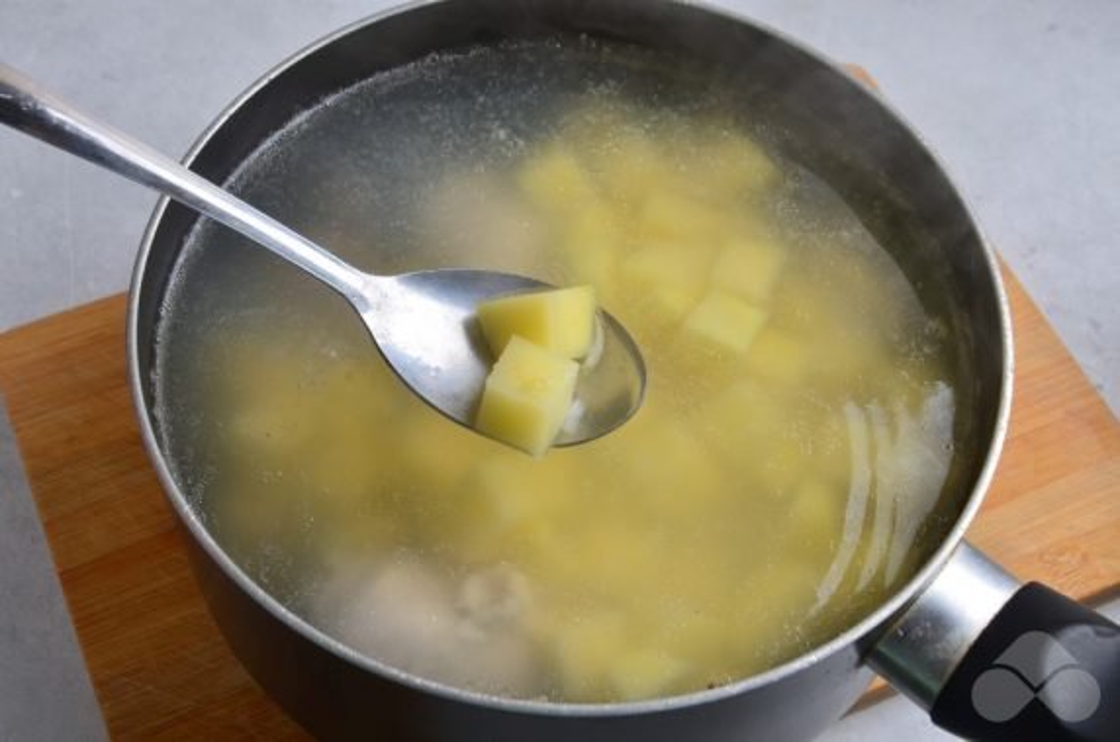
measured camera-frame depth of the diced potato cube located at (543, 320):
36.8 cm
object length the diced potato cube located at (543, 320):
2.2 cm
